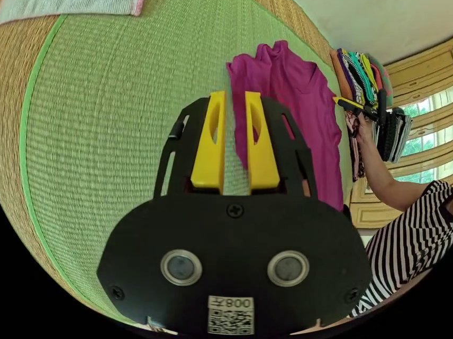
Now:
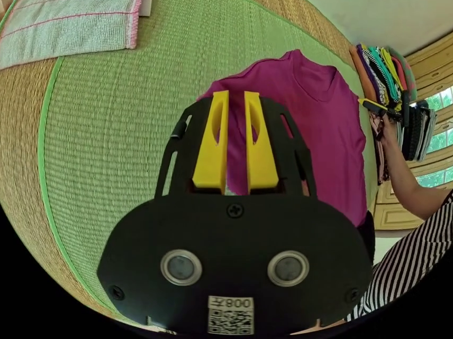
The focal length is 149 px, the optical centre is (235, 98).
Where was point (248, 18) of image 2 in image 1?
[241, 8]
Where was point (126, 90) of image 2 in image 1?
[126, 51]
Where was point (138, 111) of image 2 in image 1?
[136, 72]
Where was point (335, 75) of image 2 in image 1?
[316, 71]
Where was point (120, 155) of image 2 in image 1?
[113, 113]
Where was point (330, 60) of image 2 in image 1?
[312, 58]
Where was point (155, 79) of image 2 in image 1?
[155, 45]
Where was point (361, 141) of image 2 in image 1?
[337, 135]
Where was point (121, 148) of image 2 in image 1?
[114, 106]
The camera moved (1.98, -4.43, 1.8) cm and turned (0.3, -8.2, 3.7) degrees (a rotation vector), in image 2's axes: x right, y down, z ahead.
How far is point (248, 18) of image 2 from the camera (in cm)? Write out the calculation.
Same point in image 1: (241, 8)
Lens distortion: too large to triangulate
Depth by eye ≈ 34.1 cm
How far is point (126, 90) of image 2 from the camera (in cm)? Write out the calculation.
Same point in image 1: (126, 51)
Lens distortion: too large to triangulate
Depth by eye ≈ 17.4 cm
